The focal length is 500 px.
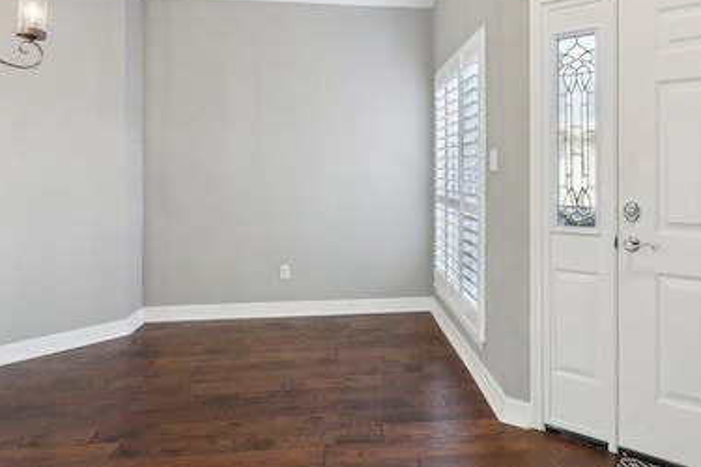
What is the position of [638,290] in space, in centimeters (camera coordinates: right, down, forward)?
(129, 25, 211)

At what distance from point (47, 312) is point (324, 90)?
2.73m

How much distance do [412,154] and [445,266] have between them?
3.81 ft

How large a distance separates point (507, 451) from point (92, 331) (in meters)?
3.28

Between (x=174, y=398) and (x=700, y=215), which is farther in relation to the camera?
(x=174, y=398)

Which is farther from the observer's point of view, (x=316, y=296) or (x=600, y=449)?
(x=316, y=296)

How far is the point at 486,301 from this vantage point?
291cm

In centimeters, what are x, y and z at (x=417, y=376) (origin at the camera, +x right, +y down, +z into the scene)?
(45, 90, 329)

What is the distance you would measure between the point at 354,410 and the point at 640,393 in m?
1.47

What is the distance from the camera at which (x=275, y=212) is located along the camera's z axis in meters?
4.68

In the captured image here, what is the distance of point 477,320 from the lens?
3111 millimetres

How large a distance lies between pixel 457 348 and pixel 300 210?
1.91 m

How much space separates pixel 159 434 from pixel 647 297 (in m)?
2.43

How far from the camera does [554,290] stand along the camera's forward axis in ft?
7.84

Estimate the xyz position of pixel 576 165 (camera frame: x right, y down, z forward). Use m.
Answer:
(1.09, -0.33, 2.26)

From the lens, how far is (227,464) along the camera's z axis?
8.04ft

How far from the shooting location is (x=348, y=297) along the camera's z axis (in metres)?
4.73

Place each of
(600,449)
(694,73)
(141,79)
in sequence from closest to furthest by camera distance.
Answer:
1. (694,73)
2. (600,449)
3. (141,79)

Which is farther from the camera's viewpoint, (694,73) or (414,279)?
(414,279)

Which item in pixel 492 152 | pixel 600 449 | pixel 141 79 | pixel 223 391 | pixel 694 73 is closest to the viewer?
pixel 694 73

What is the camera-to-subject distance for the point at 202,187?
4.63 meters

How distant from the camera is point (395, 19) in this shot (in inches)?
173

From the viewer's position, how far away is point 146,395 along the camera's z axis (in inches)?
128
